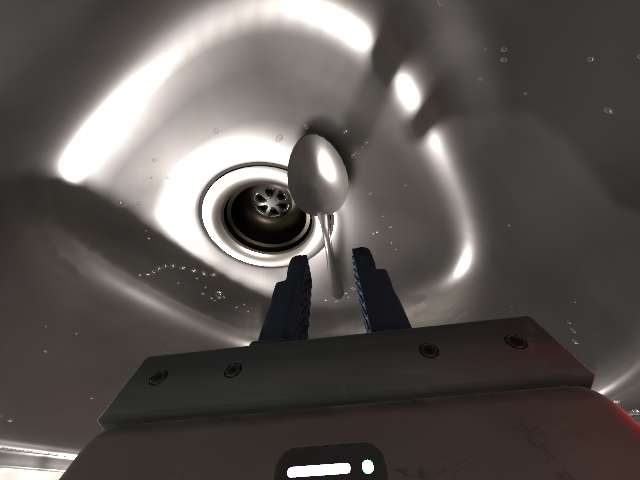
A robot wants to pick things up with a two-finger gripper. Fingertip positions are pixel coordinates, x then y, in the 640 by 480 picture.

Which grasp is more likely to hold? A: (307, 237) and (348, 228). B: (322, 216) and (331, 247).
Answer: A

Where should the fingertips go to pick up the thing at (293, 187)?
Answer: [[310, 240], [345, 235]]

